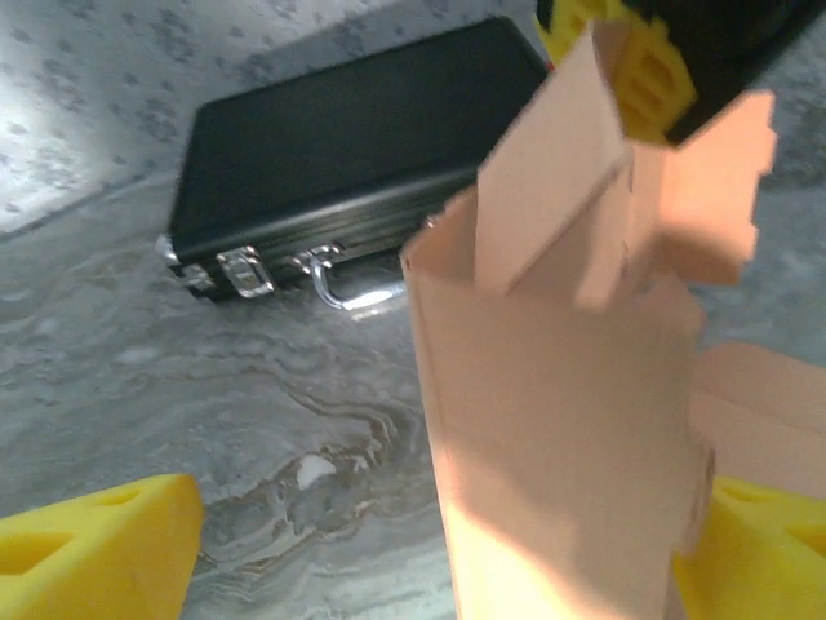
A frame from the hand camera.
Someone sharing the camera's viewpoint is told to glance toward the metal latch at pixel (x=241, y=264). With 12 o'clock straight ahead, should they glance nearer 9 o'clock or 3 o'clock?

9 o'clock

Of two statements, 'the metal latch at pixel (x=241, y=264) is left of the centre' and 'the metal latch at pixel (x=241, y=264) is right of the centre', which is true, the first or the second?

the first

